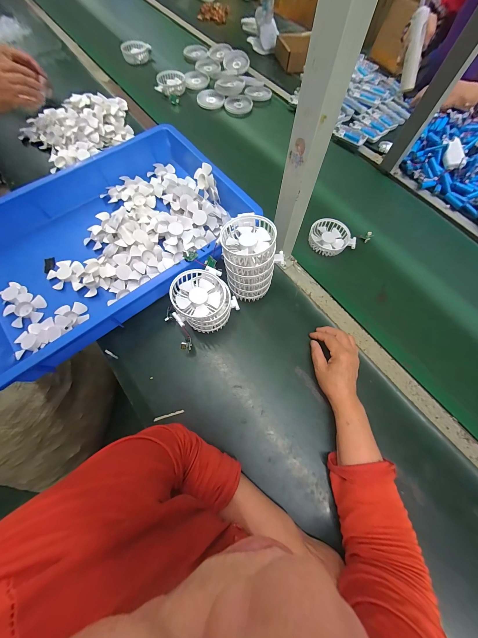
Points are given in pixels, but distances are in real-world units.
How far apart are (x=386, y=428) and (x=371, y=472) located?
10.2 centimetres

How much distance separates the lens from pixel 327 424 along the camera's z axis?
1.325 feet

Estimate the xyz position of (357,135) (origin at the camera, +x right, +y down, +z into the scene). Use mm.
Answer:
(334, -516, 646)

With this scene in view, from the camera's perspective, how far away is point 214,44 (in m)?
0.79

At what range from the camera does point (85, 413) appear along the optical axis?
0.82m

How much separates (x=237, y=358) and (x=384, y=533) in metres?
0.32

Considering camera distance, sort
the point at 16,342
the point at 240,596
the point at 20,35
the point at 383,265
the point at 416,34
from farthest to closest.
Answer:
the point at 20,35, the point at 416,34, the point at 383,265, the point at 16,342, the point at 240,596

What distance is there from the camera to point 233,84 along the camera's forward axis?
695 mm

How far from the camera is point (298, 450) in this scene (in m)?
0.39

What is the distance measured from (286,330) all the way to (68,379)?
0.77m

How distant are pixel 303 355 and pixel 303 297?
0.399 ft

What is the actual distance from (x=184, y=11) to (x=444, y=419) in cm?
169.9

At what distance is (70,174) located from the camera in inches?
19.99

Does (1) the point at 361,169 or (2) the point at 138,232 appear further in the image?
(1) the point at 361,169

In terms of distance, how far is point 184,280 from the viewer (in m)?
0.40

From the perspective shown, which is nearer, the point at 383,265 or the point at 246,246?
the point at 246,246

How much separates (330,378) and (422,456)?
199 millimetres

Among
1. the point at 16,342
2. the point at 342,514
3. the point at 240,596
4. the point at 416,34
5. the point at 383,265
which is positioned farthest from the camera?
the point at 416,34

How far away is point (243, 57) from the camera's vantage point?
748mm

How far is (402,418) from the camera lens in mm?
398

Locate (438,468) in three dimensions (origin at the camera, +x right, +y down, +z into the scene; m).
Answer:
(0.324, 0.243, 0.372)

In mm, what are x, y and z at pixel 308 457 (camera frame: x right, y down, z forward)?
(117, 234, 386)

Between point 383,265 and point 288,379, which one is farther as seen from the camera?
point 383,265
